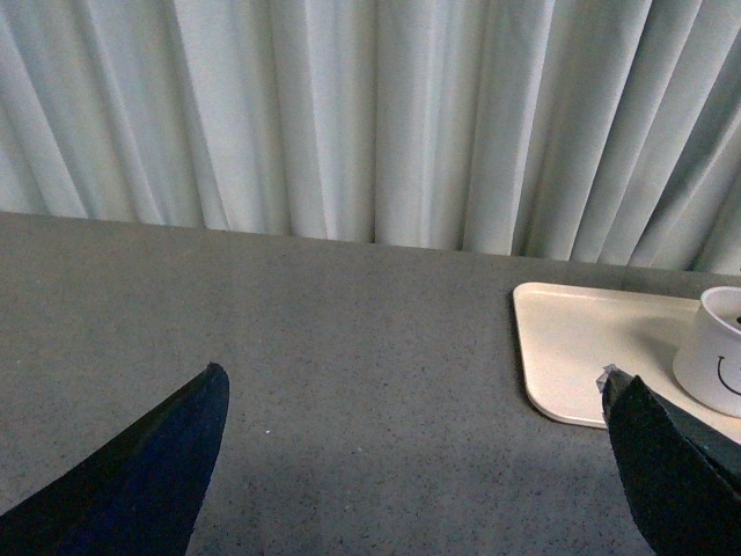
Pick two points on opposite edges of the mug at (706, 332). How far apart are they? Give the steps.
Real size ≈ 10.4 cm
Edges: (706, 291), (706, 404)
Apparent size = 404 − 291 = 113 px
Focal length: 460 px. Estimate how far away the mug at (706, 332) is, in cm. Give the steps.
Distance from the camera = focal length × real size / apparent size = 460 × 10.4 / 113 = 42.3 cm
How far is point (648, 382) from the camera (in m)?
0.451
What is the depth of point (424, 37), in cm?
53.2
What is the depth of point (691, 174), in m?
0.579
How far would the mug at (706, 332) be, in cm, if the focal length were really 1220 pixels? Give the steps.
Distance from the camera = focal length × real size / apparent size = 1220 × 10.4 / 113 = 112.3 cm
